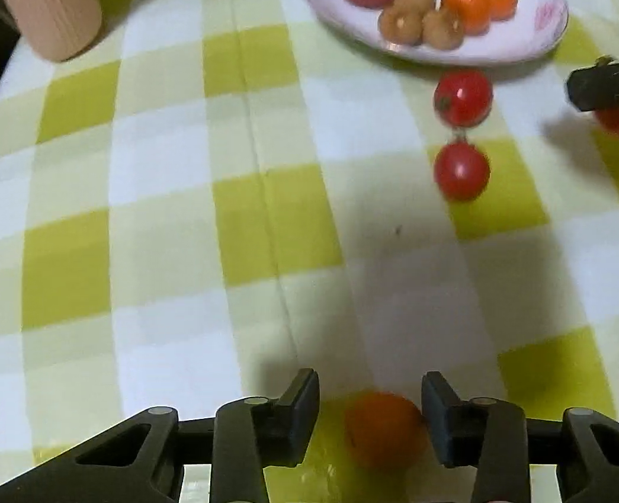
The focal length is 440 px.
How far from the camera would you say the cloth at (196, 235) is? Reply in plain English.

The cloth at (196, 235) has a depth from the camera of 205 mm.

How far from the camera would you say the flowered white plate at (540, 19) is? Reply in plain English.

The flowered white plate at (540, 19) has a depth from the camera of 237 mm.

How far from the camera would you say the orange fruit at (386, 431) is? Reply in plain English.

The orange fruit at (386, 431) has a depth from the camera of 154 mm.

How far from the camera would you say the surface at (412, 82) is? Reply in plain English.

The surface at (412, 82) has a depth from the camera of 240 mm.

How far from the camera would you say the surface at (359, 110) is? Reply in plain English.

The surface at (359, 110) has a depth from the camera of 232 mm.

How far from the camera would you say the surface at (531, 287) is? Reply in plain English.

The surface at (531, 287) has a depth from the camera of 193 mm.

